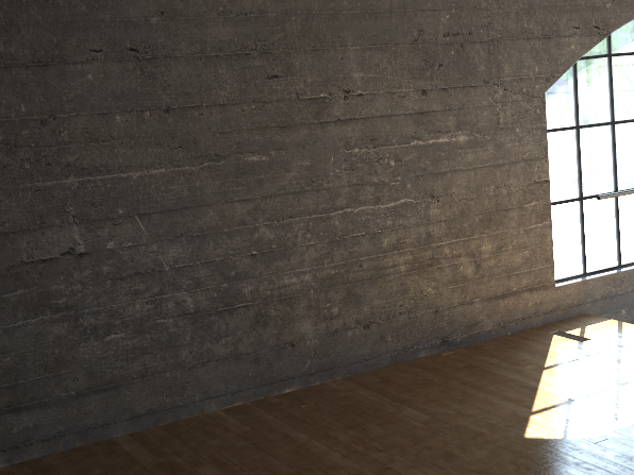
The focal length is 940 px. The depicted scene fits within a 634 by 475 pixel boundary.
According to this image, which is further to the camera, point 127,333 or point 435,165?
point 435,165

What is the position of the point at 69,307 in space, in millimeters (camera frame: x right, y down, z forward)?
(-1093, 307, 4172)

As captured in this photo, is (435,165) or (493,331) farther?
(493,331)

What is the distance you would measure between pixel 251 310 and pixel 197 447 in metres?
0.76

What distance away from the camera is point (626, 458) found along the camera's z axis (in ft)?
12.5

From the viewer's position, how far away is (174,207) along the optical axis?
172 inches

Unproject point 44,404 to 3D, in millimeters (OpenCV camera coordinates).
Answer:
(-1193, 724, 4168)

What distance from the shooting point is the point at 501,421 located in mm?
4261

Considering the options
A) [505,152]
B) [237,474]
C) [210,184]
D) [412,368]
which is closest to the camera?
[237,474]

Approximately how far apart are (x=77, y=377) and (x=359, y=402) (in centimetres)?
133

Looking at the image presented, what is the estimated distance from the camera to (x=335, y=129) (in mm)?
4795

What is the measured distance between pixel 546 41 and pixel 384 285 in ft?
5.82

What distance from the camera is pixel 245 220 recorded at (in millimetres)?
4580

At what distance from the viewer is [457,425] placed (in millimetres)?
4242

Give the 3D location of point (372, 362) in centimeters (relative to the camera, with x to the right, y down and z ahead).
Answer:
(29, 66, 508)

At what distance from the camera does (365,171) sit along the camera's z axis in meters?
4.92

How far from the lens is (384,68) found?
4.91m

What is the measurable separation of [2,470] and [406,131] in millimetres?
2577

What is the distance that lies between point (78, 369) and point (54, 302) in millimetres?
326

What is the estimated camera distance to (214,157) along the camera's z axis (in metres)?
4.46

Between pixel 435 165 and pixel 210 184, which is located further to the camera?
pixel 435 165

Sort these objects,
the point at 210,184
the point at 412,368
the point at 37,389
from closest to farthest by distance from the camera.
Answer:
1. the point at 37,389
2. the point at 210,184
3. the point at 412,368

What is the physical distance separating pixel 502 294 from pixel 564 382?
90 cm
